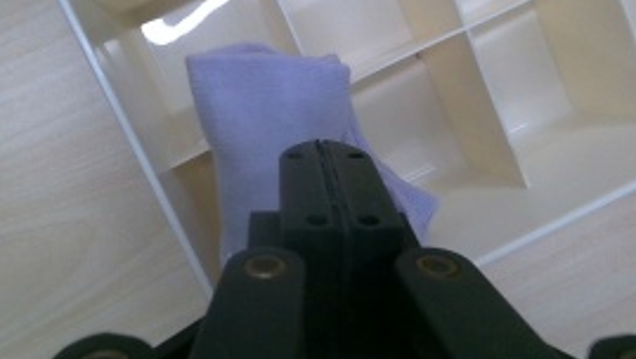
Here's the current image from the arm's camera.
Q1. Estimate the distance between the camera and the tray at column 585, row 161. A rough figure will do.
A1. About 8 inches

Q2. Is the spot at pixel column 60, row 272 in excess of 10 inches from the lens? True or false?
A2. False

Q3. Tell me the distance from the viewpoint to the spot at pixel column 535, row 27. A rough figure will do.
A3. About 9 inches

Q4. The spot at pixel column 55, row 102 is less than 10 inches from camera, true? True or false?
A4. True

